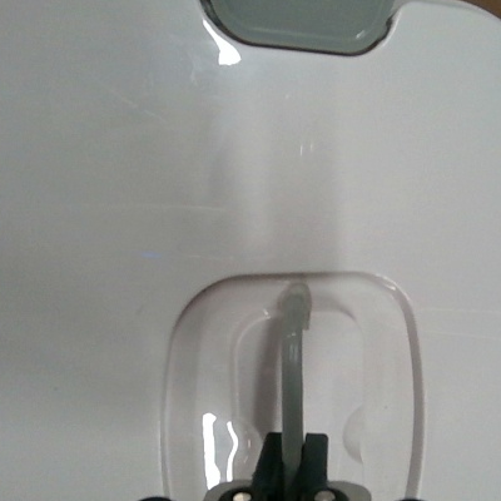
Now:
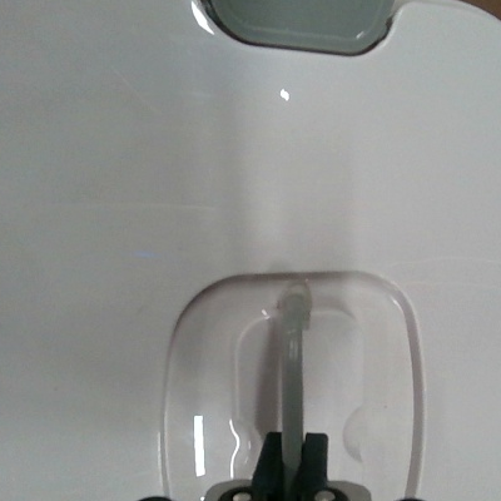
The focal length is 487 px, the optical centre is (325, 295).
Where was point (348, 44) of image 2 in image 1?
moved
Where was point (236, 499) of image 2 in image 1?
on the gripper
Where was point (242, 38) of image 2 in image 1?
moved
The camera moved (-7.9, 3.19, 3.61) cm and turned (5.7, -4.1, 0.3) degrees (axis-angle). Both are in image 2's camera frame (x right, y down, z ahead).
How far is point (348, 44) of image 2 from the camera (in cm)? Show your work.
Same point in image 1: it moved, so can't triangulate
Depth ≈ 18.9 cm
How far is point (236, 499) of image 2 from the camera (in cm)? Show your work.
Same point in image 1: it moves with the camera, so can't triangulate
Depth ≈ 11.8 cm
